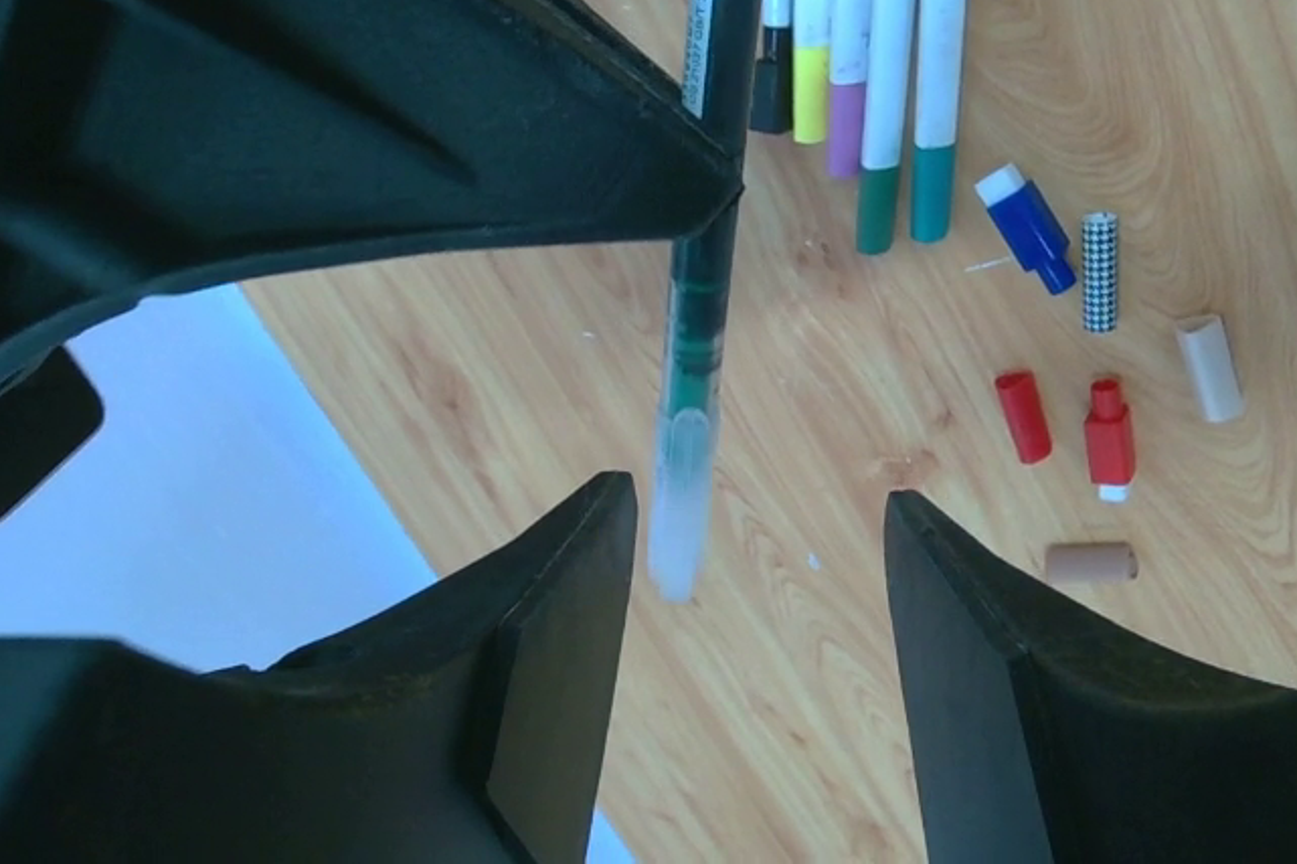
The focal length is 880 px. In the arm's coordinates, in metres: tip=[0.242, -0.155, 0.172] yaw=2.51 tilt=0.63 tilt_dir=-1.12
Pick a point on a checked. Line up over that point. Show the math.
Checked: at (1101, 268)
Where the gripper would land: (1050, 209)
Gap right in the picture: about 0.019 m
Gap up in the picture: about -0.014 m
Picture right, in the arm's axes = (cos(yaw), sin(yaw)) = (cos(2.51), sin(2.51)) = (-0.807, 0.590)
Picture up, in the arm's axes = (-sin(yaw), cos(yaw)) = (-0.590, -0.807)
Move = gap right * picture right + gap up * picture up = 0.019 * (-0.807, 0.590) + (-0.014) * (-0.590, -0.807) = (-0.007, 0.023) m
Target = tip + move = (0.242, -0.155) + (-0.007, 0.023) = (0.235, -0.132) m
Length of the move = sqrt((-0.007)^2 + 0.023^2) = 0.024 m
Already lined up (within 0.02 m)? 0.024 >= 0.02, so no
